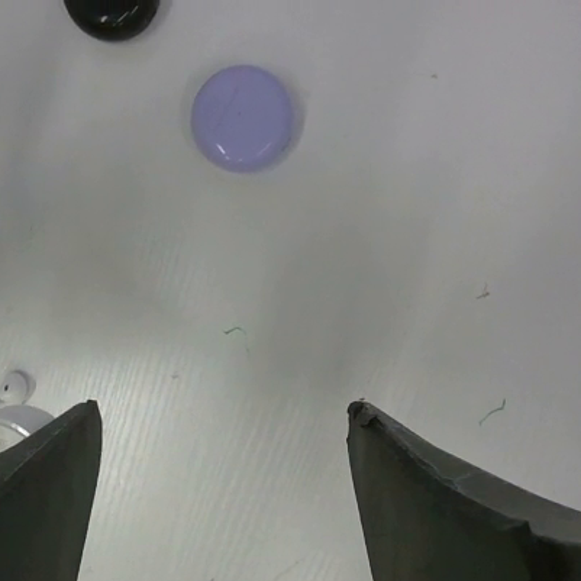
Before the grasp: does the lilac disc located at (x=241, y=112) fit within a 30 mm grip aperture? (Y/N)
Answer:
N.
